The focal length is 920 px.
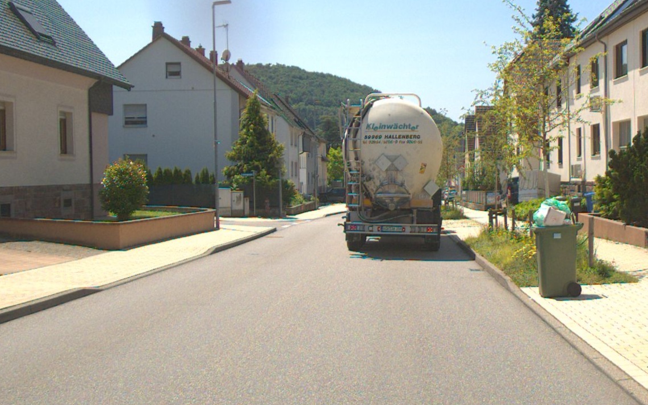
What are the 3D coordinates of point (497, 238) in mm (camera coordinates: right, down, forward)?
(4615, 901, 24111)

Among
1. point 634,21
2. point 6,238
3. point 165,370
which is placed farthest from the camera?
point 634,21

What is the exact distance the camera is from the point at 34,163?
2697 centimetres

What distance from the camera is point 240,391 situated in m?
7.20

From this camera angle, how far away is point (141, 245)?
24.4m

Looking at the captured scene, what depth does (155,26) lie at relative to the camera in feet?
190

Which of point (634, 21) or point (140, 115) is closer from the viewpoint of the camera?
point (634, 21)

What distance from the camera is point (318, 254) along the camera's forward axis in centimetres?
2309

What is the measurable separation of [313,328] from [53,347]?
9.55ft

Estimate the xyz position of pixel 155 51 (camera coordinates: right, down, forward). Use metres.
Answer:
(-10.40, -8.93, 57.54)

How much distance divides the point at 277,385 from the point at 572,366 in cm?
279

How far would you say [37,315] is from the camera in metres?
11.8

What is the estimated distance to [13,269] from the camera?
1743 centimetres

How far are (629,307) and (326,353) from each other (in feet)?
15.6

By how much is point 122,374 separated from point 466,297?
22.6 feet

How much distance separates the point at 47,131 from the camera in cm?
2804

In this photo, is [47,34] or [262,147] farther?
[262,147]

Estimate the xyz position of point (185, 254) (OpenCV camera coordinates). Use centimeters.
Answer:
(-330, 119, 2228)

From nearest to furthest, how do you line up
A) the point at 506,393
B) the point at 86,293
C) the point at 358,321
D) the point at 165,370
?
the point at 506,393 < the point at 165,370 < the point at 358,321 < the point at 86,293

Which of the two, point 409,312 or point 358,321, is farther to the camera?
point 409,312

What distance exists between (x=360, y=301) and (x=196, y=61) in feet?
150

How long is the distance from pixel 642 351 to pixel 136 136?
51549mm

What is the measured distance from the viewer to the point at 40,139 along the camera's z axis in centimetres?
2743
